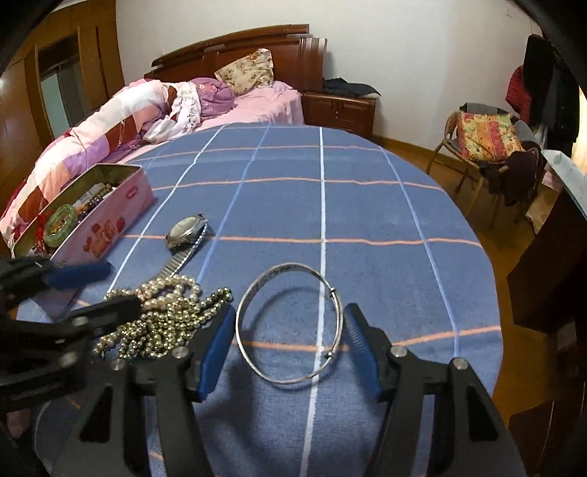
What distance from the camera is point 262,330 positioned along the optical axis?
5.31 inches

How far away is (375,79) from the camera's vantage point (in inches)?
52.30

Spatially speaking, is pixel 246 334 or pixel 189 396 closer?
pixel 189 396

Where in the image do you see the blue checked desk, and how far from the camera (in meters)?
(367, 205), 0.207 meters

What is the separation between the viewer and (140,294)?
0.139 metres

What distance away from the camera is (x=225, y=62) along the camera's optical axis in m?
1.353

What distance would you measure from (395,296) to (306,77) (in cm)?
176.7

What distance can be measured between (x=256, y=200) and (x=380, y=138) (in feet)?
6.418

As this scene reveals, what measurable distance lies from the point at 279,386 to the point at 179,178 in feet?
0.900

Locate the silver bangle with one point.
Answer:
[284, 267]

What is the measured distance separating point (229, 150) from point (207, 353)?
11.80 inches

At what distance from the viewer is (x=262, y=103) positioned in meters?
1.158

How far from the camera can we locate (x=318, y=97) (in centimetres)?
130.2

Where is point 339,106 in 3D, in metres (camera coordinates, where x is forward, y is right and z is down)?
(1.304, 0.376, -1.004)

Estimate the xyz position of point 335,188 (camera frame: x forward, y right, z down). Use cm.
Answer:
(22.8, 5.2, -6.7)

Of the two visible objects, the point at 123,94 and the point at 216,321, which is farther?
the point at 123,94

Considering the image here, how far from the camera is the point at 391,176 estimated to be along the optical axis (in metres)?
0.237

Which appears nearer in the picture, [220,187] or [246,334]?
[246,334]

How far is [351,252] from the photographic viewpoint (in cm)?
17.1
